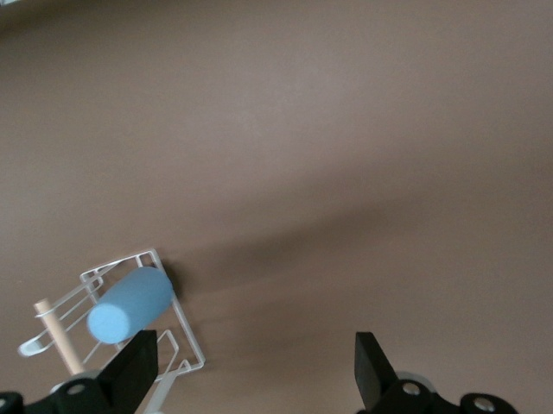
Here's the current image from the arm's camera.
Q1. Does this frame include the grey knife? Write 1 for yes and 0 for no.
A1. 0

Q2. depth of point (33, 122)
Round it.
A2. Approximately 0.51 m

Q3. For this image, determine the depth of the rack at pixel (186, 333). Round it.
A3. Approximately 0.58 m

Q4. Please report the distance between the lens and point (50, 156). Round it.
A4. Approximately 0.52 m

